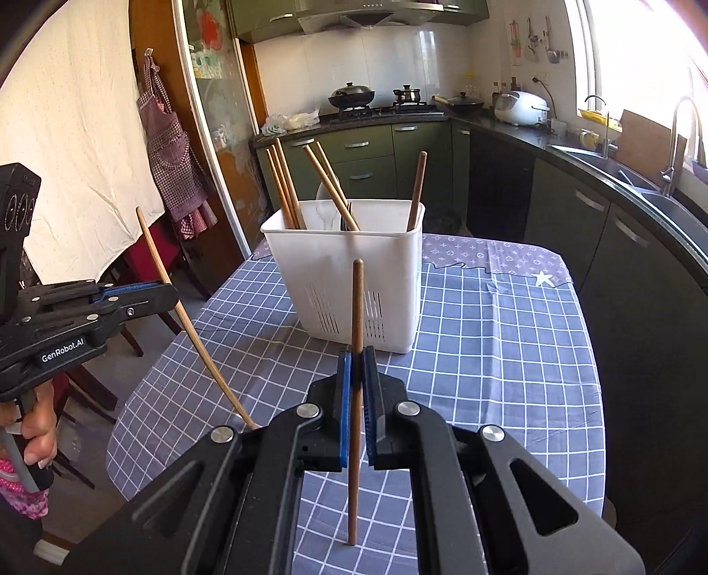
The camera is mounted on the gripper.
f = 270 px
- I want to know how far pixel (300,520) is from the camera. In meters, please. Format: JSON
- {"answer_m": 0.177}
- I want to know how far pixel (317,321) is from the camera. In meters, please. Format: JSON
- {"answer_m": 0.310}
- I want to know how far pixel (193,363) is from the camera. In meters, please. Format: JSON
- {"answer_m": 0.334}
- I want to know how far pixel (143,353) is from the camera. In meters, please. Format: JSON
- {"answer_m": 1.352}
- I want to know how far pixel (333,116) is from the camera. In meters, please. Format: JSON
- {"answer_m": 1.749}
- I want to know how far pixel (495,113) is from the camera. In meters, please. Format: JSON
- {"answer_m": 1.184}
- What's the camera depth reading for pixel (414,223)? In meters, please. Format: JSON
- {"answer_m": 0.206}
